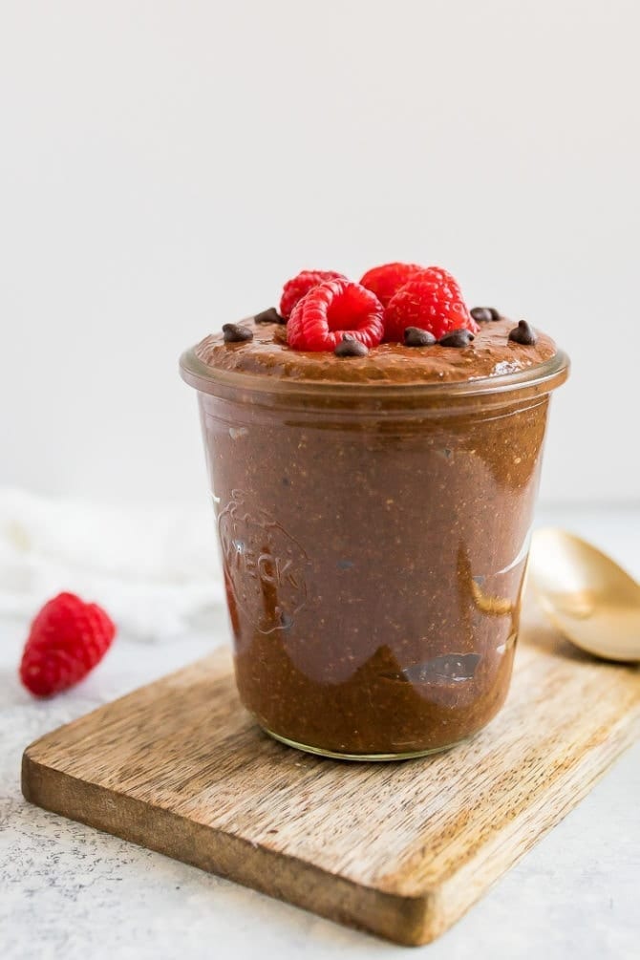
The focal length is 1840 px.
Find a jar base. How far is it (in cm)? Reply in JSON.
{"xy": [362, 757], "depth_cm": 42.3}
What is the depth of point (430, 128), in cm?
61.1
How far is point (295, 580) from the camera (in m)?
0.409
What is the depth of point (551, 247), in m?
0.628
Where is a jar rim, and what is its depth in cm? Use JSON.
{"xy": [373, 390], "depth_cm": 38.5}
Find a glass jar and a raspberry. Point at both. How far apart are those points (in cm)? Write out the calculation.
Glass jar: pixel (373, 549), depth ≈ 40.1 cm
Raspberry: pixel (64, 644), depth ≈ 48.3 cm
Offset in the image plane ≈ 8.4 cm
Depth offset = 48.3 - 40.1 = 8.2 cm
Total distance = sqrt(offset in the image plane^2 + depth offset^2) = sqrt(8.4^2 + 8.2^2) = 11.7 cm
